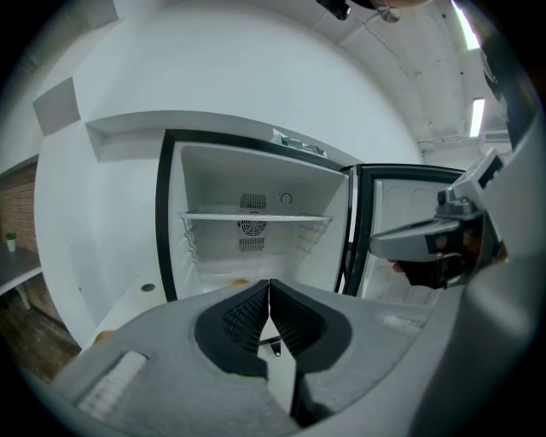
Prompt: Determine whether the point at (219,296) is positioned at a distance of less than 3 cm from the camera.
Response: no

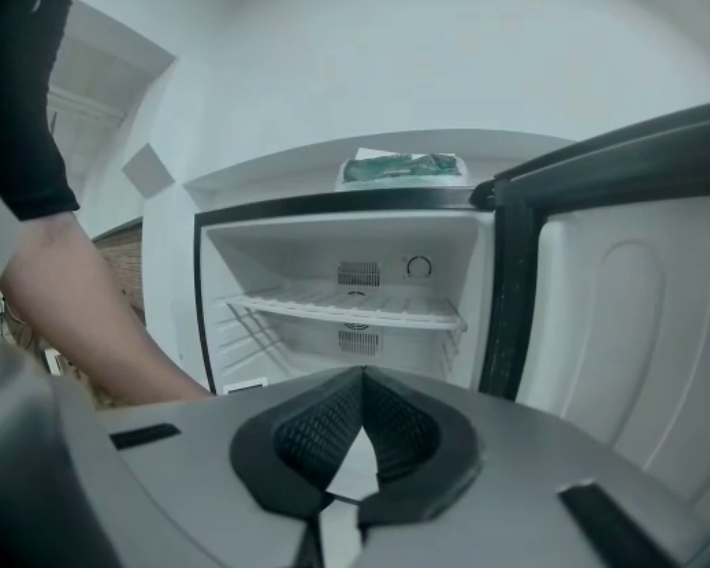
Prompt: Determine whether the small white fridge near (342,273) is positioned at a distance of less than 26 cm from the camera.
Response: no

